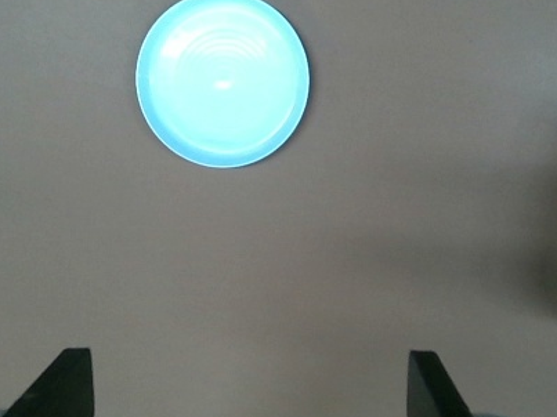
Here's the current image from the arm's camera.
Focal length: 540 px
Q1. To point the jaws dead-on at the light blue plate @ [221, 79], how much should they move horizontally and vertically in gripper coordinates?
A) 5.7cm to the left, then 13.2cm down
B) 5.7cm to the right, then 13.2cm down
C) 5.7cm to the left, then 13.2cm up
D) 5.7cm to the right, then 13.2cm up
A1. C

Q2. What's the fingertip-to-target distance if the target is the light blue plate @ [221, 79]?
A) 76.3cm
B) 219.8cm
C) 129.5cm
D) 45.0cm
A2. D

